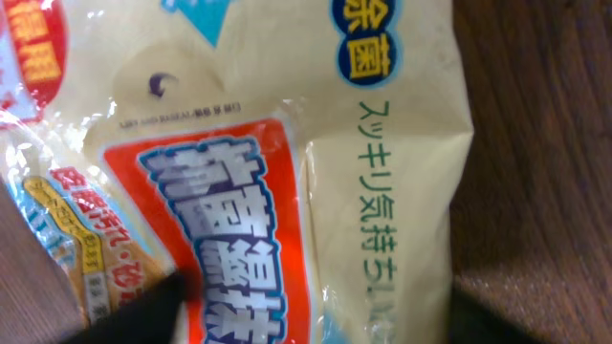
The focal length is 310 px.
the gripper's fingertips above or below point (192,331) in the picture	above
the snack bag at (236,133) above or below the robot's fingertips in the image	above
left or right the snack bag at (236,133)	left
